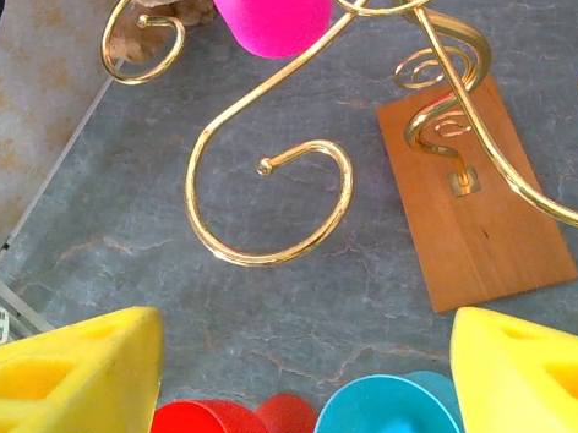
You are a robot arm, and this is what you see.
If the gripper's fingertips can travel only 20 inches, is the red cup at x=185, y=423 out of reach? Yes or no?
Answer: no
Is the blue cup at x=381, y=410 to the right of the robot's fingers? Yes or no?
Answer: yes
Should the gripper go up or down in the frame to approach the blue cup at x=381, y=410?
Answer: down
